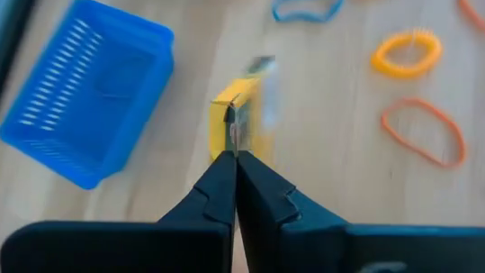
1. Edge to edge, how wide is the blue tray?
around 11.5 cm
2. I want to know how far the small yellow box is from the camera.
around 12.2 cm
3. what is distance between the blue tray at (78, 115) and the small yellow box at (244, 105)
around 24.6 cm
